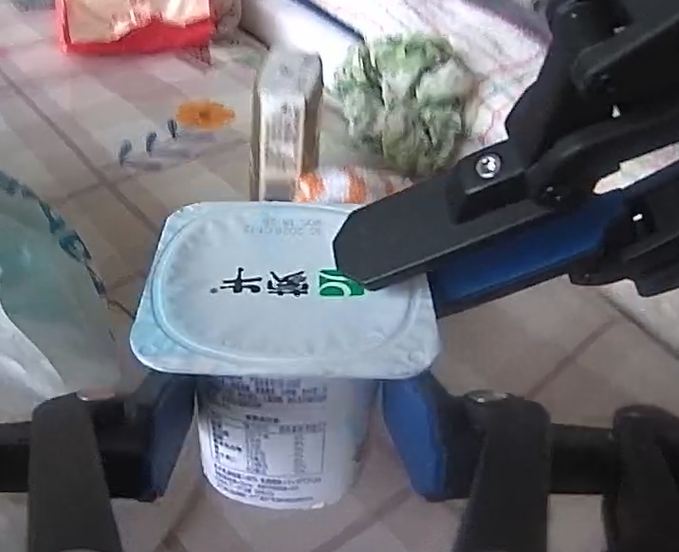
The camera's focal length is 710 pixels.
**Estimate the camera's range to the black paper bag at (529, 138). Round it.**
This photo doesn't show any black paper bag.

**Can you estimate how far point (564, 91) is from point (629, 293)? Round it.**
The distance is about 24 centimetres.

